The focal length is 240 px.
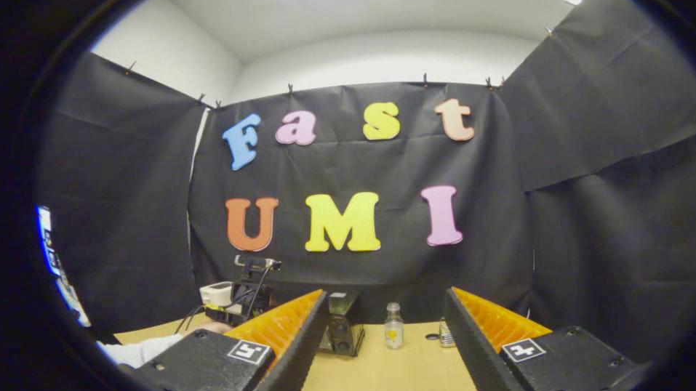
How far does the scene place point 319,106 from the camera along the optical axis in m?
1.30

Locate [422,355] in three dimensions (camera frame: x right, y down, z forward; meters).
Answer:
(0.204, 0.558, 0.520)

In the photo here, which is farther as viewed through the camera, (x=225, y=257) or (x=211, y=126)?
(x=211, y=126)

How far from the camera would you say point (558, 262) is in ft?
2.02

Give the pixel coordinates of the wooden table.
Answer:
(388,387)

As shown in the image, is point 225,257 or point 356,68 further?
point 356,68

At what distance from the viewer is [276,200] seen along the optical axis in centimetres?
116.2

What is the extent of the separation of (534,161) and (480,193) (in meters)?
0.35

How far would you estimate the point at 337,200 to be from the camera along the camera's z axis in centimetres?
113.5

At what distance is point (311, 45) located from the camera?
7.071 feet

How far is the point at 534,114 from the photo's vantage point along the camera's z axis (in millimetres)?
786

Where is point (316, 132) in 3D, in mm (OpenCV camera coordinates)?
(-188, -399, 1254)

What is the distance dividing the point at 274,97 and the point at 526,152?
1518mm

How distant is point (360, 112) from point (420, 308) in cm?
120.6

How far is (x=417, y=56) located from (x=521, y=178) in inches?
67.01

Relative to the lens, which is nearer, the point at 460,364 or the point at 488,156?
the point at 460,364

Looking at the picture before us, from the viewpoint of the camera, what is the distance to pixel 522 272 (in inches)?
32.31

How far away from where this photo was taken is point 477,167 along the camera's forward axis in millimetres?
1010
